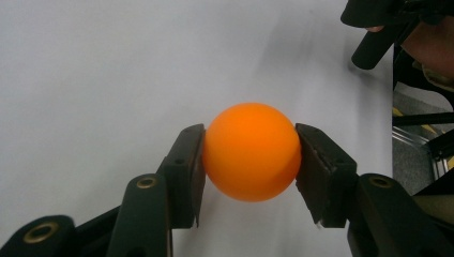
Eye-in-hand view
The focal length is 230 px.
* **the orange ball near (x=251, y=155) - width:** 33 millimeters.
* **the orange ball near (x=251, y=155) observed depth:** 71 millimeters.
